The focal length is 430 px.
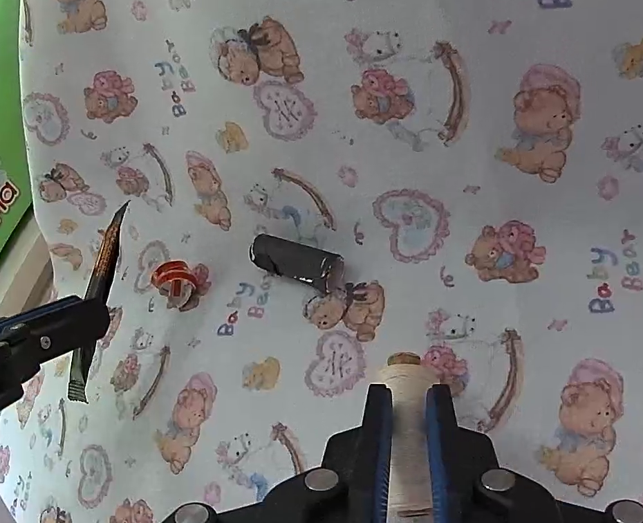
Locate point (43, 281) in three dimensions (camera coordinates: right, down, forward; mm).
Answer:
(-274, 14, 348)

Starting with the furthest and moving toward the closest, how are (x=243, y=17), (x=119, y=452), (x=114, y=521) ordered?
(x=119, y=452)
(x=114, y=521)
(x=243, y=17)

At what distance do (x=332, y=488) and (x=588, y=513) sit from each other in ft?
0.165

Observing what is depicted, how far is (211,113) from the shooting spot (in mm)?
180

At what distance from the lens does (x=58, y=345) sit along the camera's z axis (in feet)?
0.488

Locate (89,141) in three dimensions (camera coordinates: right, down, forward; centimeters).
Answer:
(-13.4, -6.8, 20.8)

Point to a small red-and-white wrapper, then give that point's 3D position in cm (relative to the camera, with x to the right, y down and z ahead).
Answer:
(175, 280), at (-7.7, 0.9, 21.5)

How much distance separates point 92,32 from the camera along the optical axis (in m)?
0.160

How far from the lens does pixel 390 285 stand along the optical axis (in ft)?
0.586

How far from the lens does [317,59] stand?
5.53 inches

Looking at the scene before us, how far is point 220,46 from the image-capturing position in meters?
0.150

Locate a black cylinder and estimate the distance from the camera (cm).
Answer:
[297, 263], 19.3 cm

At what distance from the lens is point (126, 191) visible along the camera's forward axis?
24.5cm

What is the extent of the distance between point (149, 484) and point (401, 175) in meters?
0.179

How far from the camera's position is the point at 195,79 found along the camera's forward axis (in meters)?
0.170

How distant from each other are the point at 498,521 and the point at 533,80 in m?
0.126

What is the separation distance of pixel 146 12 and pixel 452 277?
17.7 centimetres

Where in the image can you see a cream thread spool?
(404, 430)

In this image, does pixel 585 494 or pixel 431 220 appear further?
pixel 431 220
